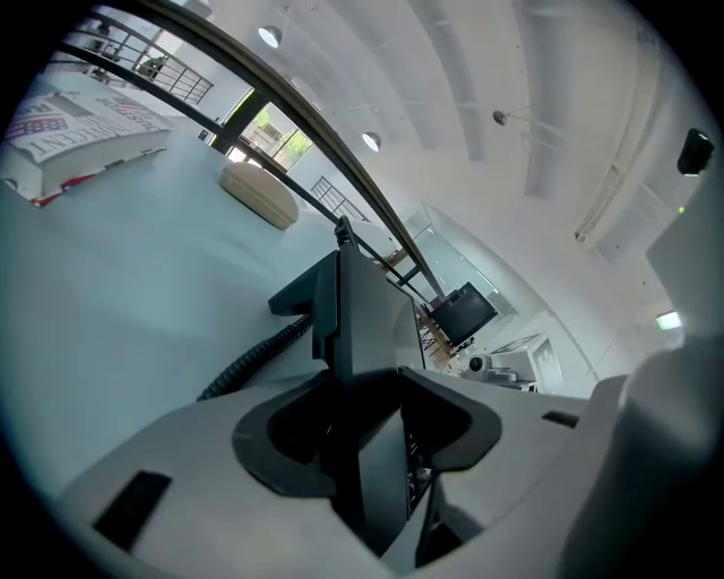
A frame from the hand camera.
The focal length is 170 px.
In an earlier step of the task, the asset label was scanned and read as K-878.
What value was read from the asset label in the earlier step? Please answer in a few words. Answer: The label read K-878.
Now find how far pixel (x=266, y=212) is from the phone at pixel (x=360, y=328). Answer: 28 cm.
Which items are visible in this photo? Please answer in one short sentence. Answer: A dark desk phone with a coiled cord, a thick book, a tan rounded case, a dark screen, railings and ceiling lamps are visible.
What's the z-distance of the phone at pixel (x=360, y=328) from the camera? Answer: 10 cm.
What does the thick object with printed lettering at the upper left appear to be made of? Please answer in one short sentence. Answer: It appears to be made of paper, as it is a book.
Judging from the image, how far is pixel (x=225, y=273) from pixel (x=442, y=212)? Answer: 403 cm.
Compare pixel (x=266, y=212) with pixel (x=463, y=221): which one is closer to the camera? Answer: Pixel (x=266, y=212).
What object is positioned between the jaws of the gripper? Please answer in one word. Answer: Phone
